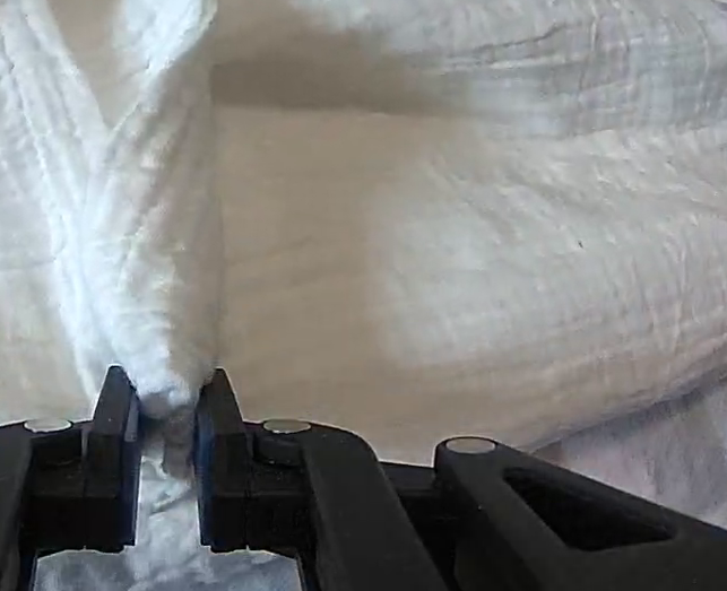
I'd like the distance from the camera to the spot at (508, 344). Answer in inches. 7.6
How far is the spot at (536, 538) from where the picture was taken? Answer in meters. 0.080
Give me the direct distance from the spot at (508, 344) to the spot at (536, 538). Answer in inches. 4.5
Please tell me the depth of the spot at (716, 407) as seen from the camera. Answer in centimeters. 24.3
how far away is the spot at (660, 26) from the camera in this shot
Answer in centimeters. 24.7
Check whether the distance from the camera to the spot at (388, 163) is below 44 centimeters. Yes
